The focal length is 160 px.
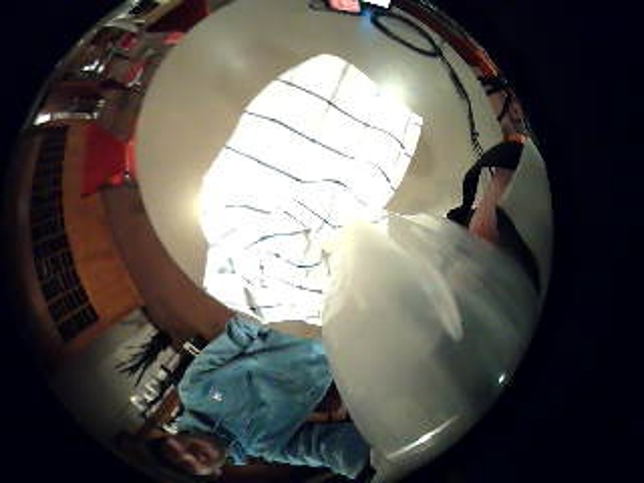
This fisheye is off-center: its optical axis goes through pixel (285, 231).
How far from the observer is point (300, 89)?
154mm

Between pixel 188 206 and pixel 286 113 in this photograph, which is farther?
pixel 188 206

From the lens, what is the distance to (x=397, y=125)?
0.150m

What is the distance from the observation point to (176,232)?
0.882 ft

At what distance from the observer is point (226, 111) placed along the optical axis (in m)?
0.189

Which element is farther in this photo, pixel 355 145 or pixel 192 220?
pixel 192 220

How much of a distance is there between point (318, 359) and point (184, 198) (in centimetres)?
55.5

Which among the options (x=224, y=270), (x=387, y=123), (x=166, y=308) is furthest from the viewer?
(x=166, y=308)

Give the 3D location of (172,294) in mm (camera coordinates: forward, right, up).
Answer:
(1386, -1245, -705)

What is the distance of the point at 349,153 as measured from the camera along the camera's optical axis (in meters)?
0.171

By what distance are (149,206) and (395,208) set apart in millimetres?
450

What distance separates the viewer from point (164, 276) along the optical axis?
132.8 centimetres

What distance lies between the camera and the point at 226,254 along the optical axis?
0.760 ft

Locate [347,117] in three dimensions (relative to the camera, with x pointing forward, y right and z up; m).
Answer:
(0.159, 0.076, 0.141)

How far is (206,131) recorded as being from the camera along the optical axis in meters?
0.202

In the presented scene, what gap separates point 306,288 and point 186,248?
0.243 meters

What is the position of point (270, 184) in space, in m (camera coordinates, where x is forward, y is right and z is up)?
(0.192, -0.019, 0.059)

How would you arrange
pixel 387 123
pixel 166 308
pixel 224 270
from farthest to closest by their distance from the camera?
pixel 166 308, pixel 224 270, pixel 387 123

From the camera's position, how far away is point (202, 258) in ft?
0.887

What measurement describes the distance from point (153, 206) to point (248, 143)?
25.1 cm

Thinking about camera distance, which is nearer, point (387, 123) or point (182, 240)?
point (387, 123)

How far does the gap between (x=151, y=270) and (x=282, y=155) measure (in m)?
1.961

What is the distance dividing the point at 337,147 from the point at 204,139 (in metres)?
0.199
